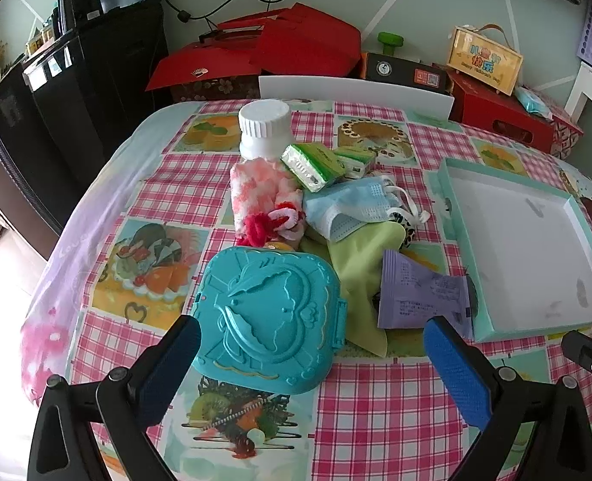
viewer distance to the spot at pixel (x=389, y=79) - 41.7 cm
teal case pixel - (x=269, y=317)
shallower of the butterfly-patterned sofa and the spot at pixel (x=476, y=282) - not found
the spot at pixel (x=335, y=455) depth estimate - 14.3 cm
